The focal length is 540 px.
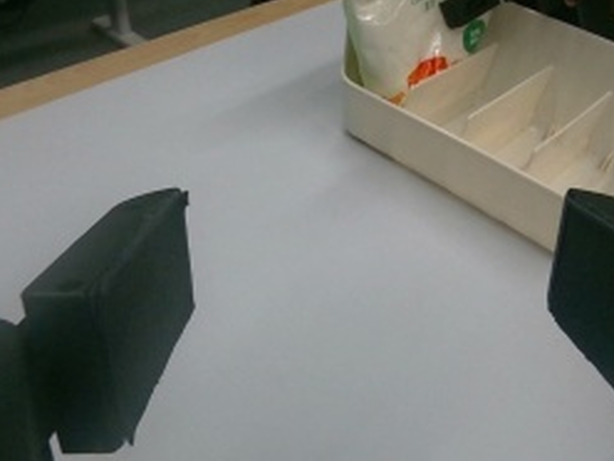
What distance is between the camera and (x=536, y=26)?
1.339 ft

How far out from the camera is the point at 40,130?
40.9 cm

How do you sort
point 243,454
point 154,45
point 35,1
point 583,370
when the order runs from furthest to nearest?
point 35,1, point 154,45, point 583,370, point 243,454

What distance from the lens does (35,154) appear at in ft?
1.272

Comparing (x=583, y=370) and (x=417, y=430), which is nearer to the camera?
(x=417, y=430)

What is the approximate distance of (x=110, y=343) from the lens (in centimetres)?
7.5

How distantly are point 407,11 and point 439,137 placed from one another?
0.322ft

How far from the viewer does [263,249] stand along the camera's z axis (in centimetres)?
33.6

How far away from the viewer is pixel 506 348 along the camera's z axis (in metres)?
0.293

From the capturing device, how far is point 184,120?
0.433 metres

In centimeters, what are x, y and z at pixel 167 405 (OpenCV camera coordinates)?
(-6.6, 8.3, 25.7)

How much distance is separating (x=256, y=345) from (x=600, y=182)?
300mm

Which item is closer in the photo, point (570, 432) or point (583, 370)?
point (570, 432)

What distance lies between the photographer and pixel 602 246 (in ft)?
0.290

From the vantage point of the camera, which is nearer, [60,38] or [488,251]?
[488,251]

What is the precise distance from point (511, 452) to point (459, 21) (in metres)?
0.298

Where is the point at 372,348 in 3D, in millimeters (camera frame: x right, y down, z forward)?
(36, 64, 288)

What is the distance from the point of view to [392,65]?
389 millimetres

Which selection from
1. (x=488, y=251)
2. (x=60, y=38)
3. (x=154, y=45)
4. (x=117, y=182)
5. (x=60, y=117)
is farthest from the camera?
(x=60, y=38)

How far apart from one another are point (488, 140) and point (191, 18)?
183.2 cm

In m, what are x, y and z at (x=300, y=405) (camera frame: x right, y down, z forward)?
(-0.003, 0.086, 0.261)

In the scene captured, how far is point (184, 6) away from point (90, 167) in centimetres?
189.6

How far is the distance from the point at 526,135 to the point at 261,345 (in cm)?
29.1
